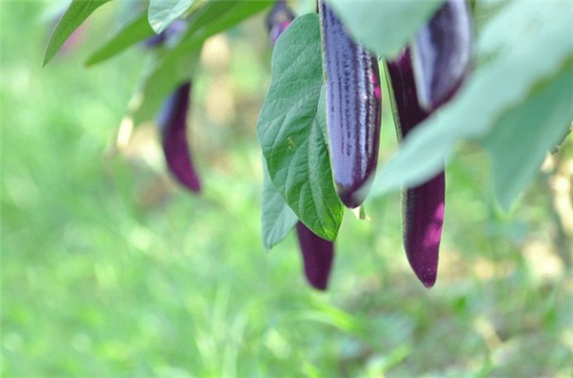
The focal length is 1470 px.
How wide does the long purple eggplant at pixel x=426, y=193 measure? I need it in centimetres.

3.4 cm or so.

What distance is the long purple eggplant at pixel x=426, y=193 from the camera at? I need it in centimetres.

I'd estimate 112.5 cm.

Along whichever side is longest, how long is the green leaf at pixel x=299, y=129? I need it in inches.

I'd guess 6.6 in.

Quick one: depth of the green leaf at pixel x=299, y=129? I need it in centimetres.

Roughly 117.7 cm from the viewpoint.

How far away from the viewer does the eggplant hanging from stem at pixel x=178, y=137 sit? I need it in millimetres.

Approximately 1671 mm.

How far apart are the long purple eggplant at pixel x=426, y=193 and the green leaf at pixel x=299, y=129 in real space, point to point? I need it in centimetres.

Best guess: 12.2 cm.

